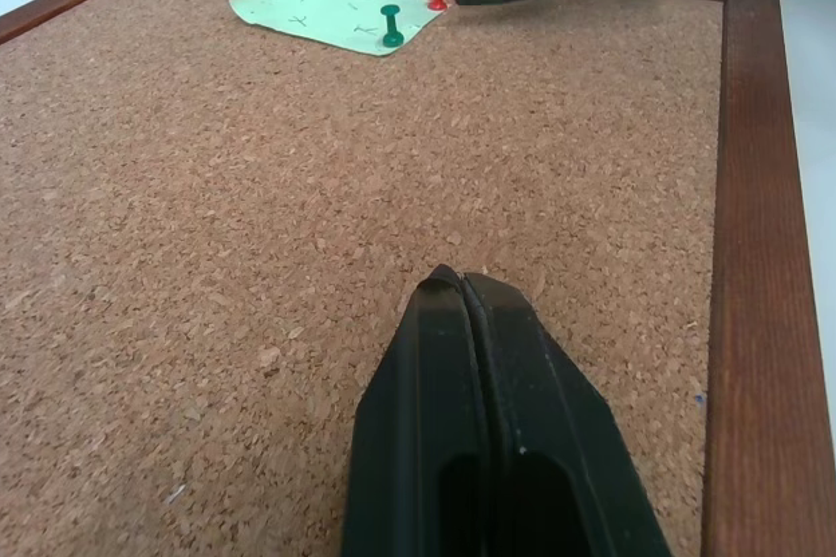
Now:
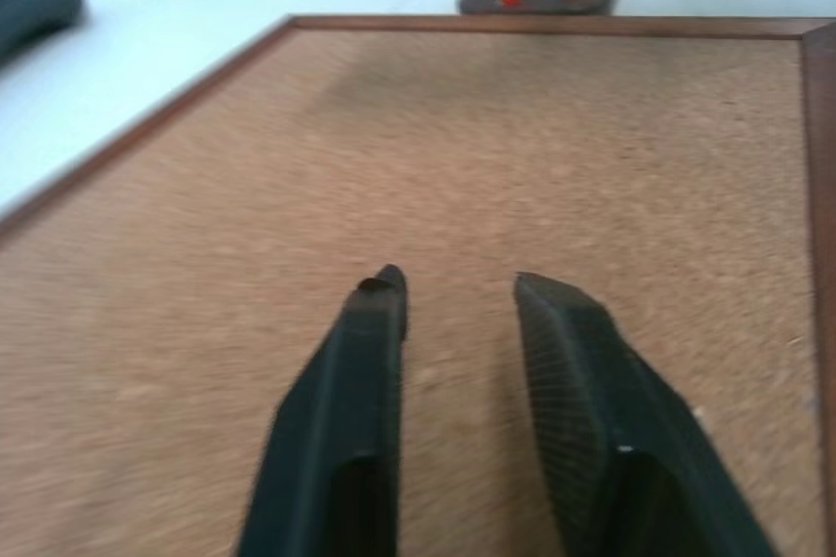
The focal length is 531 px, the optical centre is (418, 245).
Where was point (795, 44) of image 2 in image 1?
[718, 5]
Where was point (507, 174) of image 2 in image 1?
[399, 123]
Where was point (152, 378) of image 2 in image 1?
out of view
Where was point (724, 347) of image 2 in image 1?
[614, 331]
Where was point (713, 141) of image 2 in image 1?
[627, 100]
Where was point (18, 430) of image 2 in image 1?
out of view
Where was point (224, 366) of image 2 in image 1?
[21, 341]
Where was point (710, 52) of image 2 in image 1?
[634, 6]
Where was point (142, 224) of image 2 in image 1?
out of view
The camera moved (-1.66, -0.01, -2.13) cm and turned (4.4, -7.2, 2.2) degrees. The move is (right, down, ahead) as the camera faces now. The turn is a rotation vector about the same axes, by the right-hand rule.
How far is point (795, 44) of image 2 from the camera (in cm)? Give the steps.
In image 1: (718, 5)
Lens distortion: small
Corrected for the turn = (718, 5) rotated by (-4.4, 7.2, -2.2) degrees = (791, 22)
Disparity in y = 22 - 44 = -22 px
Pixels from centre = 22 - 245 = -223 px
Depth = (focal length * move down - pixels from centre * move ahead) / disparity = (531 * (-0.01) - (-223) * (-2.13)) / (-22) = (-5.31 - 474.99) / (-22) = -480.3 / (-22) = 21.8 cm
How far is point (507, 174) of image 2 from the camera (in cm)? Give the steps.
In image 1: (399, 123)
Lens distortion: small
Corrected for the turn = (399, 123) rotated by (-4.4, 7.2, -2.2) degrees = (462, 165)
Disparity in x = 462 - 507 = -45 px
Pixels from centre = 462 - 418 = 44 px
Depth = (focal length * move right - pixels from centre * move ahead) / disparity = (531 * (-1.66) - 44 * (-2.13)) / (-45) = (-881.46 - (-93.72)) / (-45) = -787.74 / (-45) = 17.5 cm
